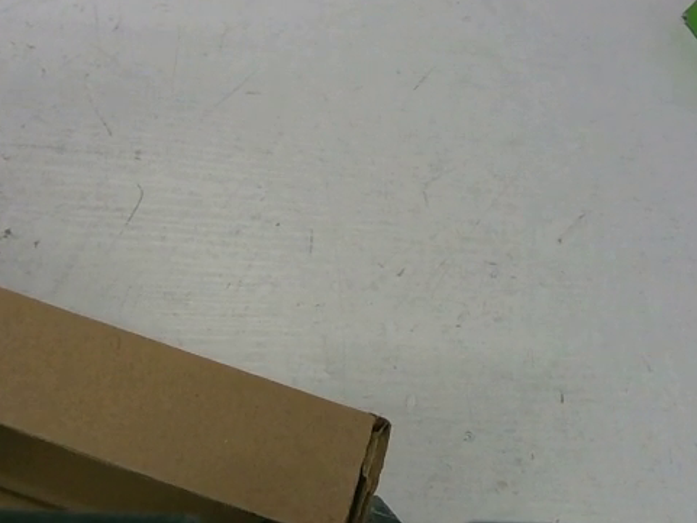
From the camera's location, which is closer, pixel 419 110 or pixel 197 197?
pixel 197 197

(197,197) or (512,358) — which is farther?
(197,197)

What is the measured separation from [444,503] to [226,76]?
19.9 centimetres

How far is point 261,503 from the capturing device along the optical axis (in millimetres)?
89

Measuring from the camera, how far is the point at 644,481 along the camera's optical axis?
18.0 cm

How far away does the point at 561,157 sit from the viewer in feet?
0.845

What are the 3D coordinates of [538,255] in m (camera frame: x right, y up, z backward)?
(0.074, 0.002, -0.225)

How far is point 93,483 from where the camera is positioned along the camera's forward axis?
14.3cm

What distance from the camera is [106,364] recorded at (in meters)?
0.098

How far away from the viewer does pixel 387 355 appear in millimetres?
193

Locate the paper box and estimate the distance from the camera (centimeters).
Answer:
(122, 402), 9.5 centimeters

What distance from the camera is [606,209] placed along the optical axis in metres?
0.243

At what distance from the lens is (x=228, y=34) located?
0.275m

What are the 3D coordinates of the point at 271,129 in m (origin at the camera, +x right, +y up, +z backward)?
(-0.033, 0.056, -0.244)

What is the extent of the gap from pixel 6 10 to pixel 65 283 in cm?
15.7

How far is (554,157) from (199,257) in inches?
6.31

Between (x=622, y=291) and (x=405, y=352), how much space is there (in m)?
0.092
